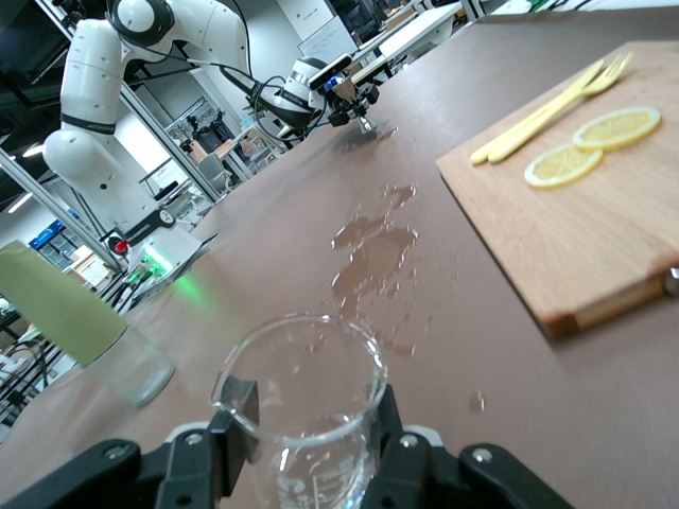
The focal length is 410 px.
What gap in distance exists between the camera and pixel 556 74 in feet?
1.782

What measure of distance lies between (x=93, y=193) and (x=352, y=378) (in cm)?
95.2

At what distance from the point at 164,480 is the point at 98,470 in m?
0.021

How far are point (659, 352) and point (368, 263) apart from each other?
0.283m

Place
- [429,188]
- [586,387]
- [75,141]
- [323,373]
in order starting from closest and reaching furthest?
[323,373] < [586,387] < [429,188] < [75,141]

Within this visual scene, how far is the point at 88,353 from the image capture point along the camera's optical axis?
47.2 cm

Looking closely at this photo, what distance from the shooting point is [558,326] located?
0.224m

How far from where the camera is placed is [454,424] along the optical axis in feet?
0.741

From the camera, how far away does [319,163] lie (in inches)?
40.84

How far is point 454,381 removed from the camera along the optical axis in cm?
25.0

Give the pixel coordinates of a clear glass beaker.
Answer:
(302, 397)

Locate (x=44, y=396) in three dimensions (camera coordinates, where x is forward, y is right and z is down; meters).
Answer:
(0.859, -0.630, 0.295)

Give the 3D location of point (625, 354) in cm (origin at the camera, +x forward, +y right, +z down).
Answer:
(19.9, 13.9, 4.8)

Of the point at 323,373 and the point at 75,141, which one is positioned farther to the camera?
the point at 75,141

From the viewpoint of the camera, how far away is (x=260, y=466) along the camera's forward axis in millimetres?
133

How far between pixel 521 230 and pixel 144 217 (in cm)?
89.9

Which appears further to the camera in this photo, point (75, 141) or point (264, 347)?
point (75, 141)

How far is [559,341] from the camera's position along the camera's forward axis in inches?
8.91
